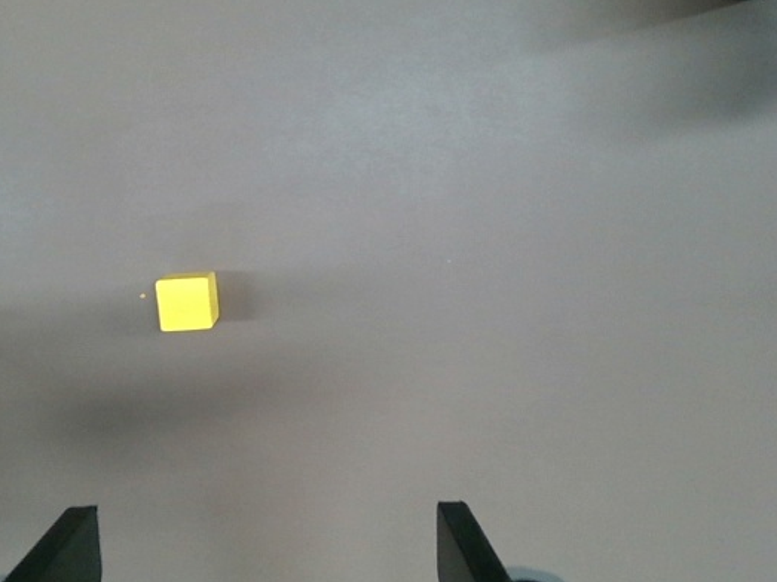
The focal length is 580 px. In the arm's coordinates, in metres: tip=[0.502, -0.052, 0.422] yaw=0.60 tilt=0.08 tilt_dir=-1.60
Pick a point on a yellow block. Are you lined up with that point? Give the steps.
Yellow block: at (186, 296)
Where the gripper would land: (311, 289)
Error right in the picture ≈ -0.113 m
Error up in the picture ≈ 0.002 m
Picture right, in the arm's axes = (cos(yaw), sin(yaw)) = (cos(0.60), sin(0.60)) = (0.825, 0.565)
Picture up, in the arm's axes = (-sin(yaw), cos(yaw)) = (-0.565, 0.825)
Move = error right × picture right + error up × picture up = -0.113 × (0.825, 0.565) + 0.002 × (-0.565, 0.825) = (-0.094, -0.062) m
Goal = tip + move = (0.502, -0.052) + (-0.094, -0.062) = (0.408, -0.114) m
Distance to move = √((-0.094)² + (-0.062)²) = 0.113 m
Lined up (within 0.02 m)? 0.113 ≥ 0.02, so no
